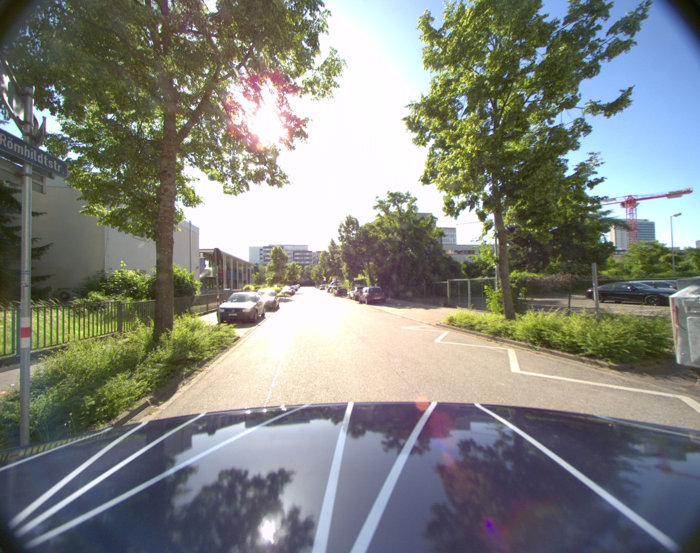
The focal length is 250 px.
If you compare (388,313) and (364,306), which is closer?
(388,313)

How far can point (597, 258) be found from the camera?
3227cm

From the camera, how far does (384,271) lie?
1017 inches

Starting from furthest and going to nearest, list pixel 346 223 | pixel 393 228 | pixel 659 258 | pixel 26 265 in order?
pixel 659 258 > pixel 346 223 > pixel 393 228 > pixel 26 265

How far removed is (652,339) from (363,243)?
983 inches

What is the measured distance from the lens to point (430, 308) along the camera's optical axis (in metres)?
15.9

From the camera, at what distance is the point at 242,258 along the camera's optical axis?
49.1 meters

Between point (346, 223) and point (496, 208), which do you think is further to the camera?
point (346, 223)

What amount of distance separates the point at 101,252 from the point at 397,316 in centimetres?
1694

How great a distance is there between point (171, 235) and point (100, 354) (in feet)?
9.15

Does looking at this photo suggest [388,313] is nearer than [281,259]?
Yes

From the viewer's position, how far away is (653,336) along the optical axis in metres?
4.64

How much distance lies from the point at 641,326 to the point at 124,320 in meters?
14.3

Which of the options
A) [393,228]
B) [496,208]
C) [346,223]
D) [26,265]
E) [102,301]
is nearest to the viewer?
[496,208]

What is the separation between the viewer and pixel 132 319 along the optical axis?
10.0 meters

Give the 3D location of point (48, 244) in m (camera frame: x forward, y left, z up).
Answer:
(13.32, 16.43, 1.88)

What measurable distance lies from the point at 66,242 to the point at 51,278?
383 centimetres

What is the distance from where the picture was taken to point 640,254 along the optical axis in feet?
147

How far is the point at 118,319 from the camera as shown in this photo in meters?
9.75

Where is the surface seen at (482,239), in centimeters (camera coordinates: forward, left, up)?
(919, -491, 150)

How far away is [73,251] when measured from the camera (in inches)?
532

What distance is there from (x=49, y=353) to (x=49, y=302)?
33.7ft

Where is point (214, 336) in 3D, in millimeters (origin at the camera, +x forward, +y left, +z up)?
(7378, 4126, -1706)
